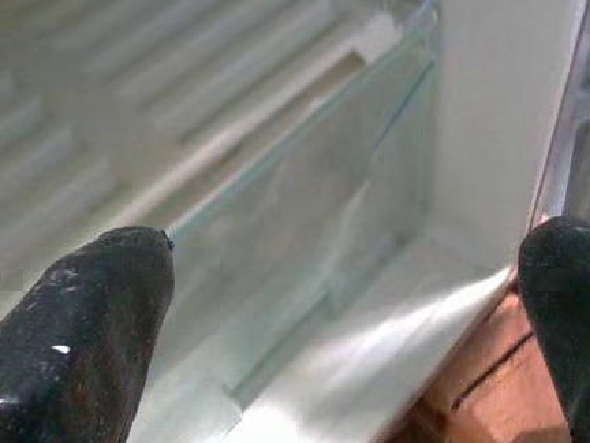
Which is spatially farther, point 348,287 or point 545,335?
point 348,287

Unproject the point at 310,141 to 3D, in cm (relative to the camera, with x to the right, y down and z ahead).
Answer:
(0.9, -4.2, 29.6)

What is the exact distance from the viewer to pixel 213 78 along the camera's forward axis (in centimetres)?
25.5

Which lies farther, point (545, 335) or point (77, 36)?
point (77, 36)

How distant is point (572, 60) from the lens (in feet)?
0.933

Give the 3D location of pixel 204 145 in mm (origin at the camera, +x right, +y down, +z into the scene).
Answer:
(-39, -32, 237)

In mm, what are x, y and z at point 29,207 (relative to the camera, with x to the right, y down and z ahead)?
(-107, -6, 225)

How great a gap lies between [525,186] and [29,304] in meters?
0.367

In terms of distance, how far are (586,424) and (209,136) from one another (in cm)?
19.0

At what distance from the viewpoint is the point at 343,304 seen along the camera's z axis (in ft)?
1.446

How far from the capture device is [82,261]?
0.078 metres

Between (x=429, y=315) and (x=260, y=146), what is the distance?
0.764ft

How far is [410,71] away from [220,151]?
0.147m

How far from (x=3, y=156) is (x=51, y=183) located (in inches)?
1.34

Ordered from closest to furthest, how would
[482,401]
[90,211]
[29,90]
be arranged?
[90,211] → [29,90] → [482,401]

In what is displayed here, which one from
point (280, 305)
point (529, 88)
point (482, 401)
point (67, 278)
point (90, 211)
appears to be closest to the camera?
point (67, 278)

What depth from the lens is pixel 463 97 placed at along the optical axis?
357 millimetres

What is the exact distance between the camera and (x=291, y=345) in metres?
0.421

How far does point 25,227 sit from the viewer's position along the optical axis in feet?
0.721

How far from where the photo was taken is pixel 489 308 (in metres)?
0.437

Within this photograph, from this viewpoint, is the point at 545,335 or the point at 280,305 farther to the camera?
the point at 280,305

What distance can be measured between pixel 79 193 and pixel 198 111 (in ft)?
0.200

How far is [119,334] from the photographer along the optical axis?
7.6cm
